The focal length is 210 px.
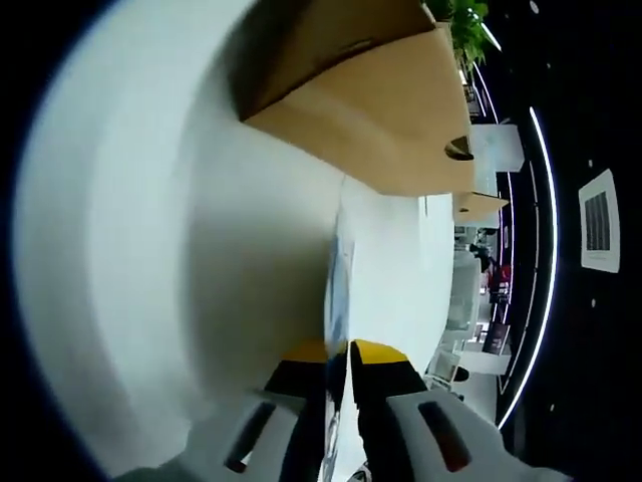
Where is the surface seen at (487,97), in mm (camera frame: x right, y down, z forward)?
(3573, -3457, 3043)

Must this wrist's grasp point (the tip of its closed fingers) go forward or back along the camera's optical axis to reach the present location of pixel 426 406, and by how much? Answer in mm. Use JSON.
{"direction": "back", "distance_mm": 78}

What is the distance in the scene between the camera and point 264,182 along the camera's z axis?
10.2 centimetres

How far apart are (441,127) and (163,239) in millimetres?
128

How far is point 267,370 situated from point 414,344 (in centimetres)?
35.1

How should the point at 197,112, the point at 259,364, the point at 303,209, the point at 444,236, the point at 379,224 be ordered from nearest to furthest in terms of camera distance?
1. the point at 197,112
2. the point at 259,364
3. the point at 303,209
4. the point at 379,224
5. the point at 444,236

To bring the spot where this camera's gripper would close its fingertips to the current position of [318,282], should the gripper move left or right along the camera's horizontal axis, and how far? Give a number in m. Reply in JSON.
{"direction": "left", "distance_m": 0.022}

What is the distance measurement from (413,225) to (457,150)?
210mm

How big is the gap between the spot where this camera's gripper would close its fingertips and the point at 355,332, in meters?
0.055

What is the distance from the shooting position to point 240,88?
81mm

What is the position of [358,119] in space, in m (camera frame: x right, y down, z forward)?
(0.011, -0.056, 0.083)

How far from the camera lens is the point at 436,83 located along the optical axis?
0.167 feet

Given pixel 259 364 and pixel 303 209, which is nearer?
pixel 259 364

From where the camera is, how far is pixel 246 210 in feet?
0.310

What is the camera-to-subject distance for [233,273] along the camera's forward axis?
3.52 inches

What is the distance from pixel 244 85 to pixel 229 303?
11.4 cm

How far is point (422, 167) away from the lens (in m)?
0.125

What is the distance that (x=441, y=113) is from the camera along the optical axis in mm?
68

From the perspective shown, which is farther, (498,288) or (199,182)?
(498,288)

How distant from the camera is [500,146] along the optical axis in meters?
3.170

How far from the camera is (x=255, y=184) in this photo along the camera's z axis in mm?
97

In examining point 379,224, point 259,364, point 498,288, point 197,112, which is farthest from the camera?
point 498,288

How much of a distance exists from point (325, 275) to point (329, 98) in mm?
107

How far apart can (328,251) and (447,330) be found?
0.977 m

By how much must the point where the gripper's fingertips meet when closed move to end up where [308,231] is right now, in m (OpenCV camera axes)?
(-0.027, -0.064, 0.001)

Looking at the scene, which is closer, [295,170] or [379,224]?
[295,170]

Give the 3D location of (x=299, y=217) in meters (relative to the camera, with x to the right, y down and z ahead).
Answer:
(-0.021, -0.016, 0.123)
